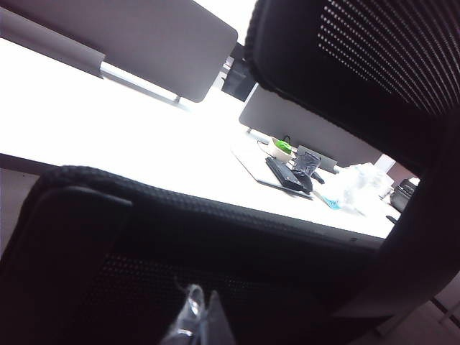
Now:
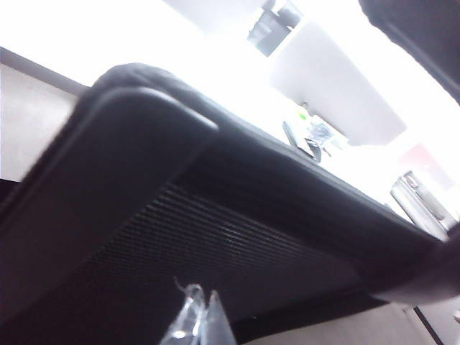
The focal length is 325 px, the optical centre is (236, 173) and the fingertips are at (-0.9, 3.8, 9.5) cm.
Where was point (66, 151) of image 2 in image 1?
[20, 246]
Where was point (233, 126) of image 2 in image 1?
[147, 199]
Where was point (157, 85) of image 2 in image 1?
[78, 182]
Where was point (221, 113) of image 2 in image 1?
[135, 191]
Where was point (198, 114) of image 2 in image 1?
[113, 197]
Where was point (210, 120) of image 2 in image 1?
[125, 199]
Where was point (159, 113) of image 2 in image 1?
[83, 203]
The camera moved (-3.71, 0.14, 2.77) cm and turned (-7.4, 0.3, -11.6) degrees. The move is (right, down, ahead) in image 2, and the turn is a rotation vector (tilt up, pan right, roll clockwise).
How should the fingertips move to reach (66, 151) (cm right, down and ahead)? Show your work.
Match in image 1: (20, 246)
Lens distortion: small
Without the rotation = (20, 246) rotated by (7.4, -0.3, 11.6) degrees = (14, 159)
Disparity in x = 14 - 66 = -52 px
Pixels from centre = 14 - 236 = -222 px
Depth = (focal length * move right - pixels from centre * move ahead) / disparity = (325 * (-3.71) - (-222) * 2.77) / (-52) = (-1205.75 - (-614.94)) / (-52) = -590.81 / (-52) = 11.4 cm
Right of the camera = (x - centre x) * depth / focal length = (66 - 236) * 11.4 / 325 = -6.0 cm
Down from the camera = (y - centre y) * depth / focal length = (151 - 173) * 11.4 / 325 = -0.8 cm
From the fingertips = (right, down, depth) - fingertips = (-6.0, -0.8, 11.4) - (-0.9, 3.8, 9.5) = (-5.1, -4.6, 1.9) cm
Is that point where the fingertips would close? no
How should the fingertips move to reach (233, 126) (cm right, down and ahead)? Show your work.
Match in image 1: (147, 199)
Lens distortion: small
Without the rotation = (147, 199) rotated by (7.4, -0.3, 11.6) degrees = (146, 139)
Disparity in x = 146 - 233 = -87 px
Pixels from centre = 146 - 236 = -90 px
Depth = (focal length * move right - pixels from centre * move ahead) / disparity = (325 * (-3.71) - (-90) * 2.77) / (-87) = (-1205.75 - (-249.3)) / (-87) = -956.45 / (-87) = 11.0 cm
Right of the camera = (x - centre x) * depth / focal length = (233 - 236) * 11.0 / 325 = -0.1 cm
Down from the camera = (y - centre y) * depth / focal length = (126 - 173) * 11.0 / 325 = -1.6 cm
From the fingertips = (right, down, depth) - fingertips = (-0.1, -1.6, 11.0) - (-0.9, 3.8, 9.5) = (0.8, -5.4, 1.5) cm
Is that point where the fingertips would close? no
